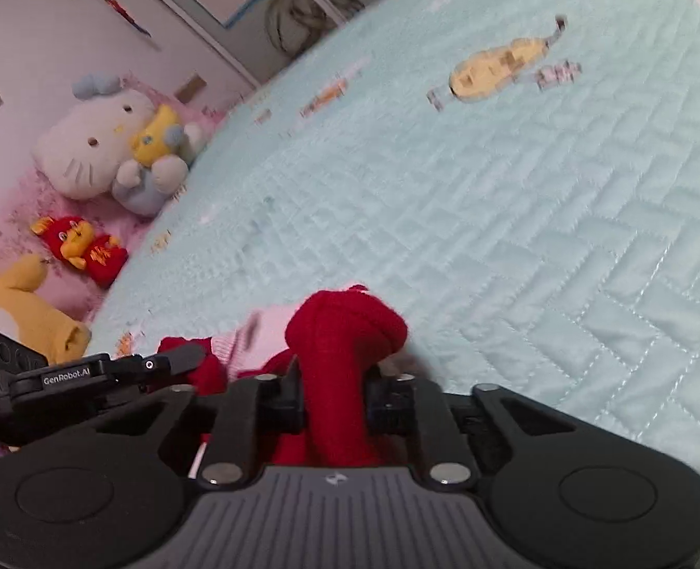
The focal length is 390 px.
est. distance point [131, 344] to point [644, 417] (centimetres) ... 59.1
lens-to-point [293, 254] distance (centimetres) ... 29.2
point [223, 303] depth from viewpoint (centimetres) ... 33.7
